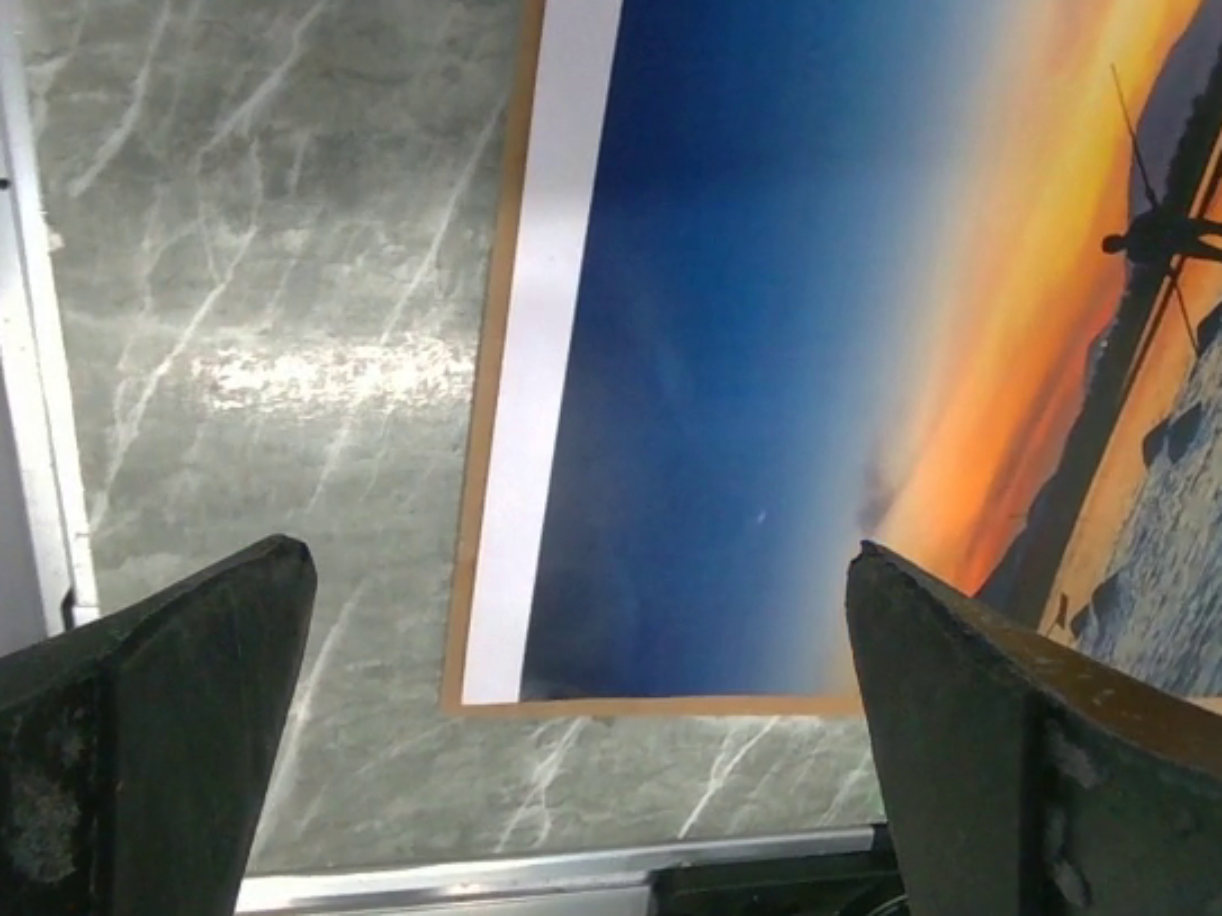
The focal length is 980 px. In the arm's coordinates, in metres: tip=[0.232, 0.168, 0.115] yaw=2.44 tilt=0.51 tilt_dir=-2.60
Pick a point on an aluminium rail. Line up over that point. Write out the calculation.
Aluminium rail: at (430, 887)
Going straight down, the gripper lands at: (518, 350)
Gap right in the image ≈ -0.033 m
Gap up in the image ≈ -0.187 m
Image right, in the arm's axes = (cos(yaw), sin(yaw)) = (cos(2.44), sin(2.44)) = (-0.764, 0.645)
Image up, in the arm's axes = (-sin(yaw), cos(yaw)) = (-0.645, -0.764)
Move = gap right × image right + gap up × image up = -0.033 × (-0.764, 0.645) + (-0.187) × (-0.645, -0.764) = (0.146, 0.122) m
Goal = tip + move = (0.232, 0.168) + (0.146, 0.122) = (0.378, 0.290) m
Distance to move = √(0.146² + 0.122²) = 0.190 m
Already lined up (within 0.02 m)? 0.190 ≥ 0.02, so no
